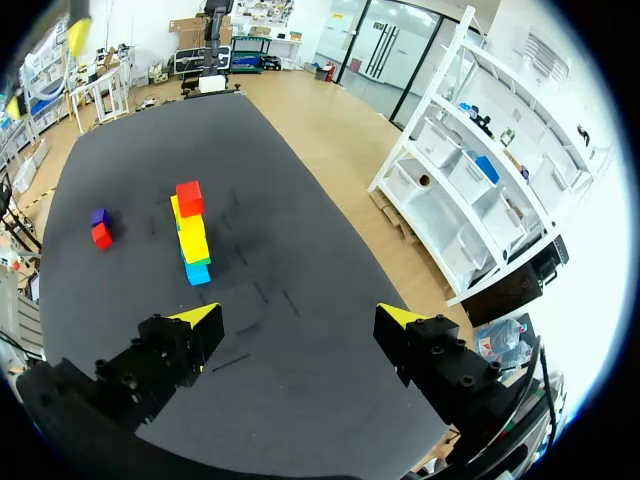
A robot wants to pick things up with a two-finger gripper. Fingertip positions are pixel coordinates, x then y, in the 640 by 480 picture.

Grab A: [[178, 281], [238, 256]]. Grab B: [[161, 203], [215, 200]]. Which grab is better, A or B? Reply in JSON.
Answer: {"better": "B", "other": "slips"}

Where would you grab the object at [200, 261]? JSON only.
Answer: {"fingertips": [[161, 227], [222, 214]]}

